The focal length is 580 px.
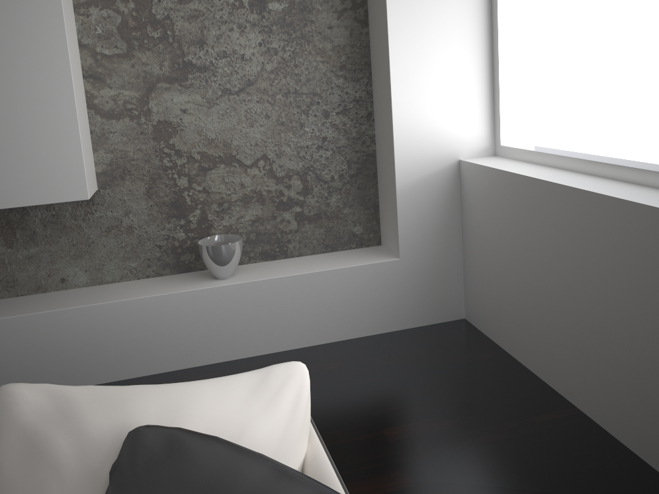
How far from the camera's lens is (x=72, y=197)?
257 centimetres

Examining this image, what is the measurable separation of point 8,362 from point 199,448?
219cm

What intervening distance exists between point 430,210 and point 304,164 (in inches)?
27.7

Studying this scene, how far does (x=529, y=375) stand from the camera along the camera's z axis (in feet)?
8.57

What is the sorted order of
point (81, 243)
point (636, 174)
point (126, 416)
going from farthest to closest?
point (81, 243) → point (636, 174) → point (126, 416)

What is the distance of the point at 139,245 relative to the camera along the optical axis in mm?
2970

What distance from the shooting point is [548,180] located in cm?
228

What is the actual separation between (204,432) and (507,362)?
2009 mm

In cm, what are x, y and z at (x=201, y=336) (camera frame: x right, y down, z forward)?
(-62, 43, 288)

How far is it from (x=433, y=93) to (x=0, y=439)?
239 cm

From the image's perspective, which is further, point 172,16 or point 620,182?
point 172,16

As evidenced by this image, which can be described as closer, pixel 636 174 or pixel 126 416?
pixel 126 416

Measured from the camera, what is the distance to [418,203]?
118 inches

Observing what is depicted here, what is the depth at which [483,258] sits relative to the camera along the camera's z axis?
2.91 metres

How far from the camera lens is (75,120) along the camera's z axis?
2487mm

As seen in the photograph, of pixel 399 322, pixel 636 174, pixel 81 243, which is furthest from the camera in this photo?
pixel 399 322

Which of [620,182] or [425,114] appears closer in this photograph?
[620,182]

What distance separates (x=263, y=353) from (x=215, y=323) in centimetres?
29

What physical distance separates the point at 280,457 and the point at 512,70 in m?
2.43

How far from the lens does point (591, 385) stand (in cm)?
224

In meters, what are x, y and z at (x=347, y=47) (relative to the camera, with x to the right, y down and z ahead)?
(0.09, -1.05, 2.97)

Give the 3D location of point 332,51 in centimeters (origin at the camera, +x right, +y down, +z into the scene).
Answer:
(2, -102, 295)

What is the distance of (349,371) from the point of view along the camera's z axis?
9.03 feet
